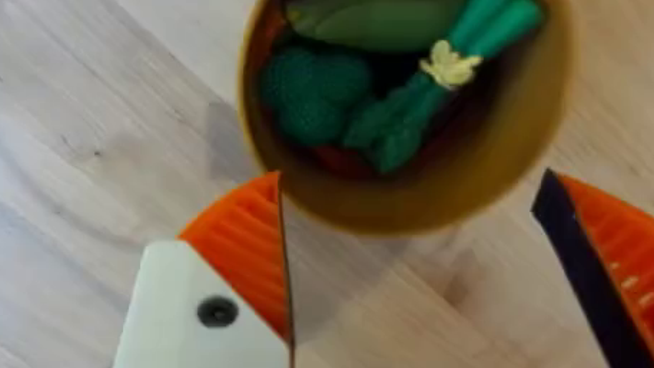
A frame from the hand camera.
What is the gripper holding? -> nothing, it's open and empty
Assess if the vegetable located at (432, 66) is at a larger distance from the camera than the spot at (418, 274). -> No.
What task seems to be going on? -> sorting toy vegetables in a bowl
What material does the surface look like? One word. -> wood
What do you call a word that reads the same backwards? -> a palindrome
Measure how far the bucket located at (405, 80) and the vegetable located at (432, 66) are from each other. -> Approximately 22 millimetres.
